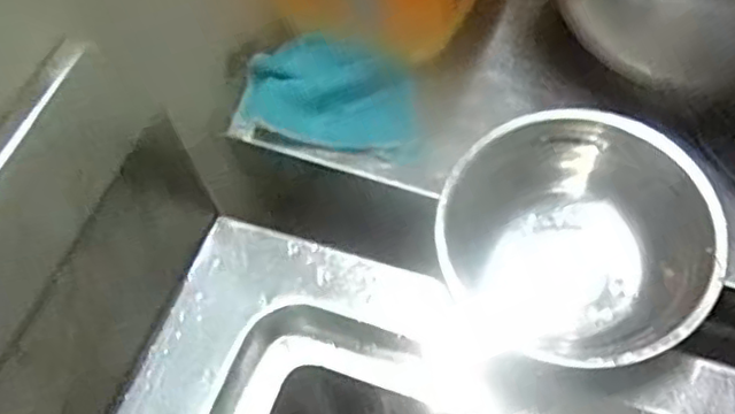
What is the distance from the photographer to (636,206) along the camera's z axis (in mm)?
398

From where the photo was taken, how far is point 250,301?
0.437 meters

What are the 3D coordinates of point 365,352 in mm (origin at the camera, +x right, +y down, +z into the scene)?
(-1, 86, 423)

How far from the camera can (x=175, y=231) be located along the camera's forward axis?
0.424 meters

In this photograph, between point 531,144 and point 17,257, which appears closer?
point 17,257

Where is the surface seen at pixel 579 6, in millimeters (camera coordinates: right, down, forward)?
(137, -130, 463)

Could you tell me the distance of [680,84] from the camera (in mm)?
451

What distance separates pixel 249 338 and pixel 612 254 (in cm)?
21.5

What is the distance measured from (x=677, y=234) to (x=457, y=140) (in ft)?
0.506

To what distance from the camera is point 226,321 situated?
16.99 inches

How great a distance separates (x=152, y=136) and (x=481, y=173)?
0.184m

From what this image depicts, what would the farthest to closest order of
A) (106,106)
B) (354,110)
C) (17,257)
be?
(354,110) > (106,106) > (17,257)

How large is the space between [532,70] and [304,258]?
0.205m

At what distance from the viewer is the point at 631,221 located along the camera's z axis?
1.313 ft

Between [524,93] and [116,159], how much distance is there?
27.3cm

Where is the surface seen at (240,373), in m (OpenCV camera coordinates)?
(-0.073, 0.096, 0.419)

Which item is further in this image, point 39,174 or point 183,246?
point 183,246

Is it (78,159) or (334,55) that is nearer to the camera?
(78,159)

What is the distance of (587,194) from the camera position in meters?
0.409

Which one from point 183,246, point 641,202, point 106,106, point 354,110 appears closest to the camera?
point 106,106

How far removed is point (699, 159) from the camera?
45.3 cm

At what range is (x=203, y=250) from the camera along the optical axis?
45.4 cm

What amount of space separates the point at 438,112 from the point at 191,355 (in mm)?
223
